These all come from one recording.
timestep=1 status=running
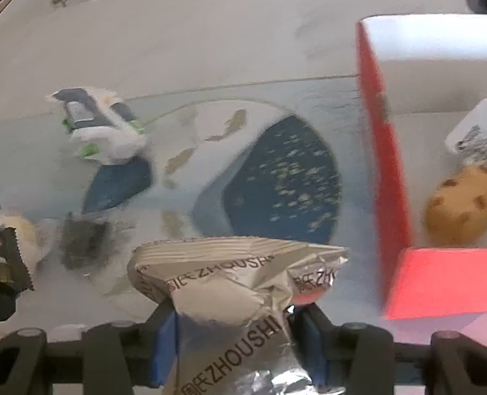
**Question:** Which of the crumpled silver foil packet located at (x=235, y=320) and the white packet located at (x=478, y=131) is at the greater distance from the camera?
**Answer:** the white packet

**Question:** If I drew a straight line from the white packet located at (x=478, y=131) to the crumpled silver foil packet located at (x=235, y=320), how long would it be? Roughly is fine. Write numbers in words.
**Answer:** twelve inches

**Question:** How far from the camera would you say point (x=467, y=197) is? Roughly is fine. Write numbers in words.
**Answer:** eleven inches

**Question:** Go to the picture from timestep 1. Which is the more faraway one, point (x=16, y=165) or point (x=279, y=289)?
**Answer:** point (x=16, y=165)

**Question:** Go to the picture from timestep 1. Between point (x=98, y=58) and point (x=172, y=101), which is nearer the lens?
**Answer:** point (x=172, y=101)

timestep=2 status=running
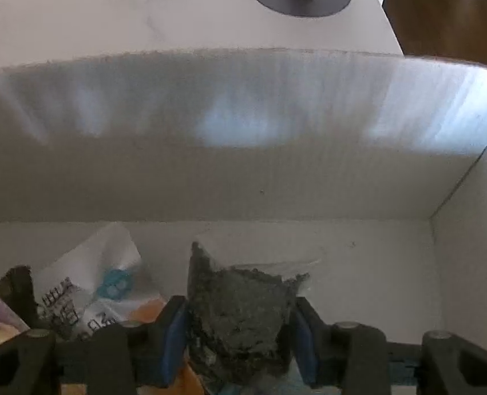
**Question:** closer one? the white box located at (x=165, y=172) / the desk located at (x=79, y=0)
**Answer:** the white box

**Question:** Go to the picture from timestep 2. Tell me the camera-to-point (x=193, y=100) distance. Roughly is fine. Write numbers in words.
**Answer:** six inches

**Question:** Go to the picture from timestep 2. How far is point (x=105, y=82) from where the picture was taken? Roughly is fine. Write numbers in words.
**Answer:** five inches

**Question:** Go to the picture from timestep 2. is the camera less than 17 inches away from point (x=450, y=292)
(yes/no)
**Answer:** yes

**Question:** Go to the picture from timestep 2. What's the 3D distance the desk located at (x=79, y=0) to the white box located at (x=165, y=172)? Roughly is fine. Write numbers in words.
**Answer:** nine inches

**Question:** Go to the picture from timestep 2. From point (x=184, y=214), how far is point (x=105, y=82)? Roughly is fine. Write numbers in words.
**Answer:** four inches

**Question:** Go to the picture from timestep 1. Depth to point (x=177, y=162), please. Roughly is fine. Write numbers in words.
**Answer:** sixteen inches

